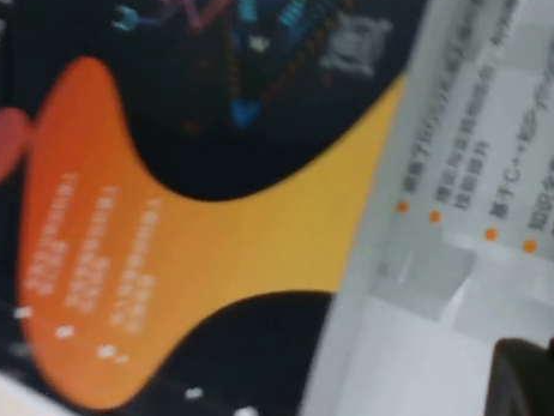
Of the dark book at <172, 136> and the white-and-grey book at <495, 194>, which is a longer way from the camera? the dark book
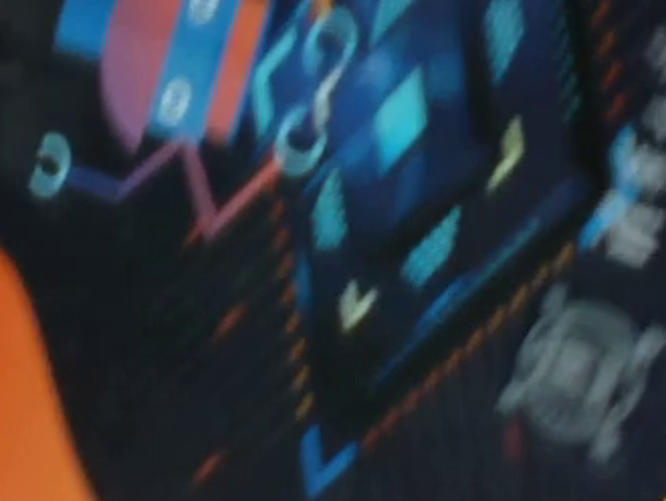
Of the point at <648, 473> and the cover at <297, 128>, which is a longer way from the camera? the cover at <297, 128>
